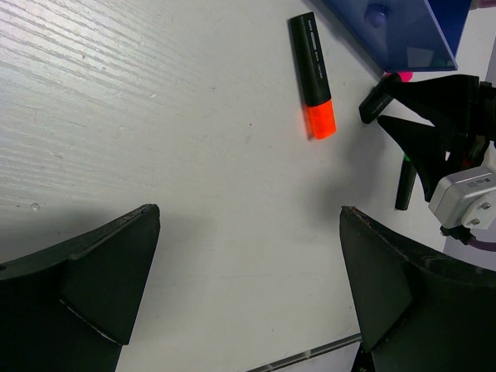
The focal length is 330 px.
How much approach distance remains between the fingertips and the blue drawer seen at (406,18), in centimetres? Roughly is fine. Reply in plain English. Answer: In the gripper's forward direction, the gap from the tips to the blue drawer seen at (406,18) measures 20 centimetres.
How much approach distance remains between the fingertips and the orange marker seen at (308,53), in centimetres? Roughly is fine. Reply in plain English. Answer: In the gripper's forward direction, the gap from the tips to the orange marker seen at (308,53) measures 16 centimetres.
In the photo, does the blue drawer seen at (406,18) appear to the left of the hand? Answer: Nope.
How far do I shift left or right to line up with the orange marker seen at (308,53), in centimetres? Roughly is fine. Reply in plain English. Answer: With respect to the gripper tips, the lateral displacement of the orange marker seen at (308,53) is 4 centimetres to the right.
